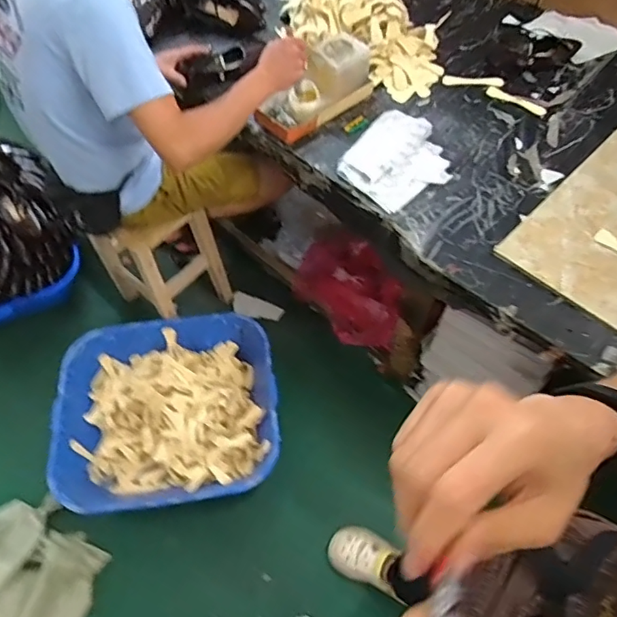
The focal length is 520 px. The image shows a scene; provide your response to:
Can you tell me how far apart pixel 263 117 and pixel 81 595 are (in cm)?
125.4

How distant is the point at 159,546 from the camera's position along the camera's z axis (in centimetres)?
140.2

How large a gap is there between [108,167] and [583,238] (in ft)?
3.227

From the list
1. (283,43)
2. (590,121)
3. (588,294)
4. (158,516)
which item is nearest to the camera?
(588,294)

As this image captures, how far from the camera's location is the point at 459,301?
1036 millimetres

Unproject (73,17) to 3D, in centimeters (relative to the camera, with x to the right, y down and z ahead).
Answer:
(-38.8, -48.1, 86.0)

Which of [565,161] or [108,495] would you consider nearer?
[565,161]

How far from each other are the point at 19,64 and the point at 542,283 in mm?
1043

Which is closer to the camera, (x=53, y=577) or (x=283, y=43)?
(x=283, y=43)

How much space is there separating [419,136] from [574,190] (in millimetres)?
339

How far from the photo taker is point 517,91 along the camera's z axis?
125.1 cm

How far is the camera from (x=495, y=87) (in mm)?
1263

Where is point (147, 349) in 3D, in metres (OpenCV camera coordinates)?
(-0.494, 0.125, 1.595)

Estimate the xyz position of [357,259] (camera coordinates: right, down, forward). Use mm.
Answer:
(143, -145, 1528)

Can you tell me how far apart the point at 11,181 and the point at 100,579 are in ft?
3.819

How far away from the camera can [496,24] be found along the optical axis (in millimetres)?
1389

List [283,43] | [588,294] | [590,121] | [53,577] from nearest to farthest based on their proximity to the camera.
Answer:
[588,294], [283,43], [590,121], [53,577]

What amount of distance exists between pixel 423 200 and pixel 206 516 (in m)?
1.006

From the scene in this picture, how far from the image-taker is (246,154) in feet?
4.538

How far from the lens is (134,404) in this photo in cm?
145.0

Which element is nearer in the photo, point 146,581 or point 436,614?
point 436,614

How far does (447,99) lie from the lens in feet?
4.178

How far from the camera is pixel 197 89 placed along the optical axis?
1.283 metres
